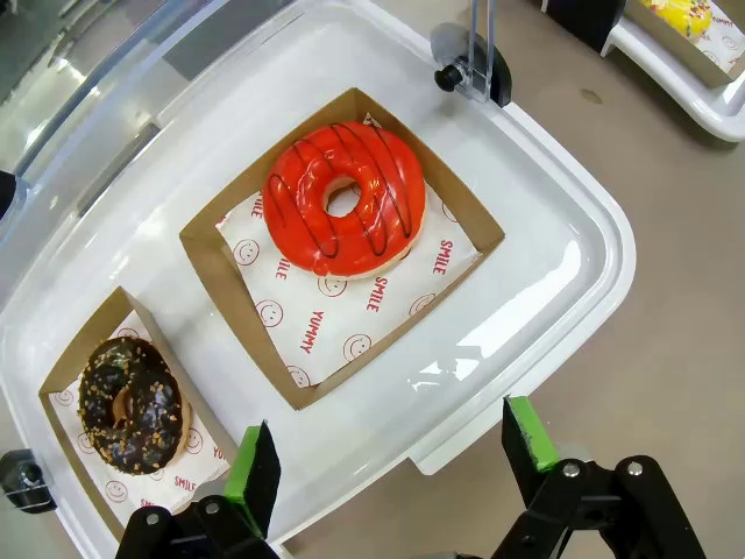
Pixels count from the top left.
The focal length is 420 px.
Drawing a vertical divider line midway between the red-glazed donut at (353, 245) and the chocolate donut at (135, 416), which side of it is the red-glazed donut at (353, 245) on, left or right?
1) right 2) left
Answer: 1) right
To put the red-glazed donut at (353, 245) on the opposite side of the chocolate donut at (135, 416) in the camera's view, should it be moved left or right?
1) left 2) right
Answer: 1) left
